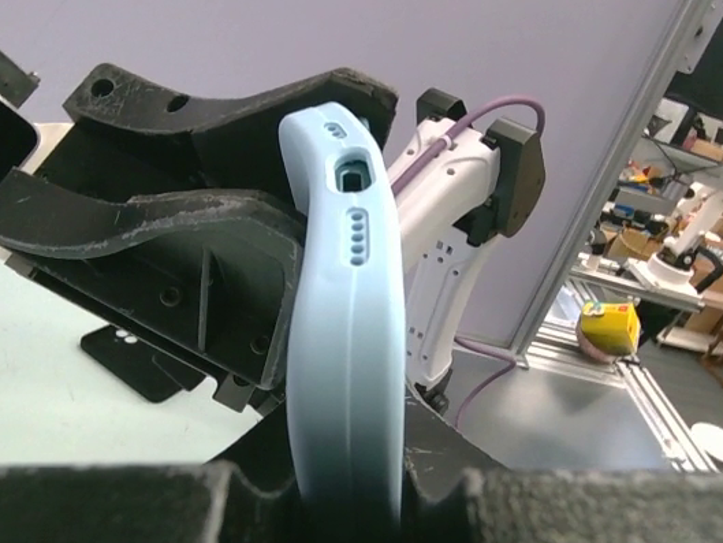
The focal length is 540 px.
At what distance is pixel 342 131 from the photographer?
3.50 inches

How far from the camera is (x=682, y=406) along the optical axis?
2.523m

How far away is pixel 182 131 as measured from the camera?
0.479ft

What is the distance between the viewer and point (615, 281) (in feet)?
4.342

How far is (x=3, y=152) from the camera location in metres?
0.188

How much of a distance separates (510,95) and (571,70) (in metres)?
0.090

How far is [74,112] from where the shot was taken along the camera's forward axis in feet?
0.563

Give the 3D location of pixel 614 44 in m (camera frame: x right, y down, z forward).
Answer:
(0.351, -0.315, 0.740)

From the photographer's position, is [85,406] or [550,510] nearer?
[550,510]

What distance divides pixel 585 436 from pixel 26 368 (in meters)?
0.776

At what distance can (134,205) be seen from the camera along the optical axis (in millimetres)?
129

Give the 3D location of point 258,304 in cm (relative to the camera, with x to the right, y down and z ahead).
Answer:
(-2.7, 0.9, 14.2)

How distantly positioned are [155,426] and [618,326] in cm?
79.0

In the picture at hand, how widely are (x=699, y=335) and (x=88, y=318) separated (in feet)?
11.040

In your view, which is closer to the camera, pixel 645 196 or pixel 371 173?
pixel 371 173

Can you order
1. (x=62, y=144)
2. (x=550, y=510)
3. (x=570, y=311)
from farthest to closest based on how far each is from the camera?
(x=570, y=311), (x=62, y=144), (x=550, y=510)

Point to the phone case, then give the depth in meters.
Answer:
[345,350], 0.058 meters

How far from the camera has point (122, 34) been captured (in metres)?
0.739
